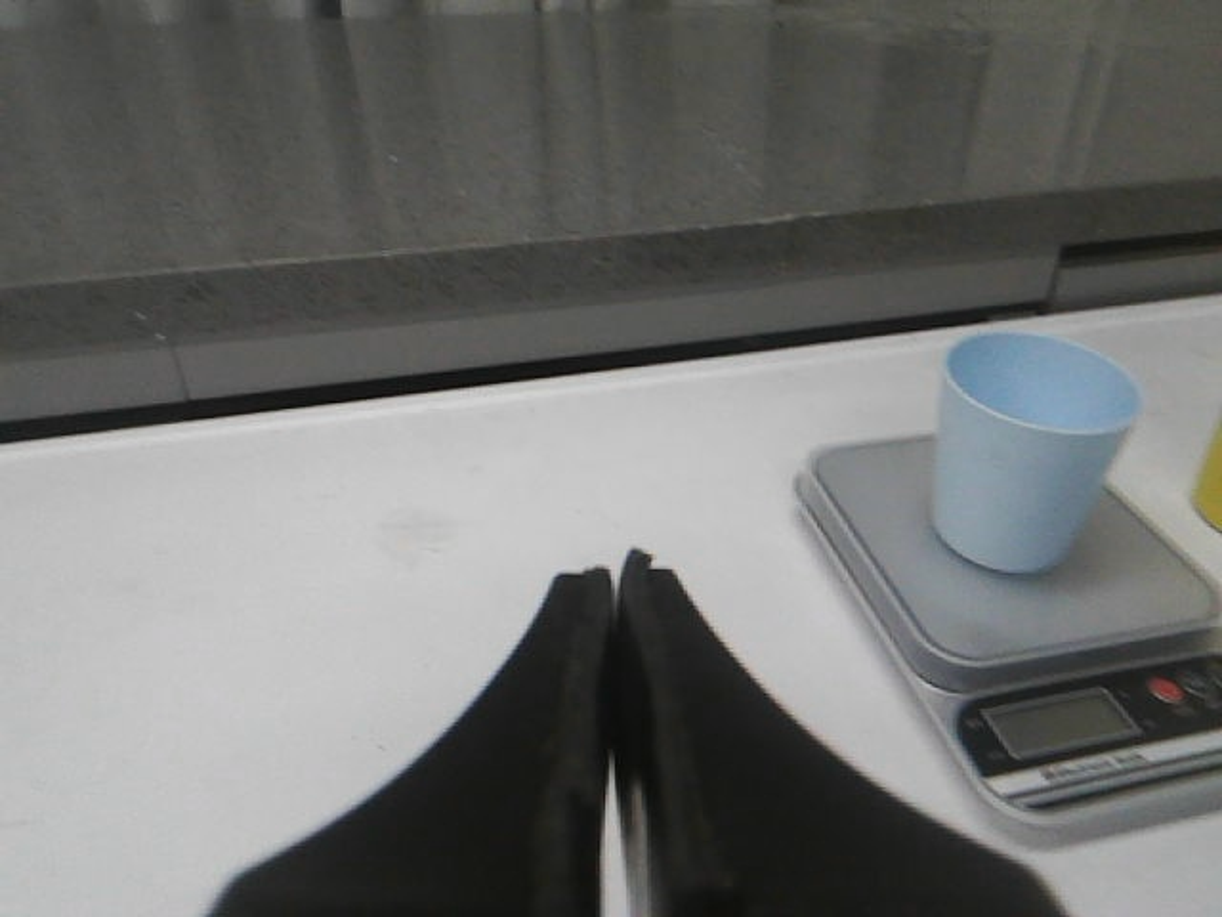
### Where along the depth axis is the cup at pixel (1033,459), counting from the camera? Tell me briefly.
The cup at pixel (1033,459) sits about 35.9 centimetres away.

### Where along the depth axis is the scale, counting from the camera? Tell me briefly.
The scale sits about 37.7 centimetres away.

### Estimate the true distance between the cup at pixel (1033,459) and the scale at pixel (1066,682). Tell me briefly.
I get 9.3 centimetres.

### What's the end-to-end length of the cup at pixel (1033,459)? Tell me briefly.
About 10.1 centimetres, I think.

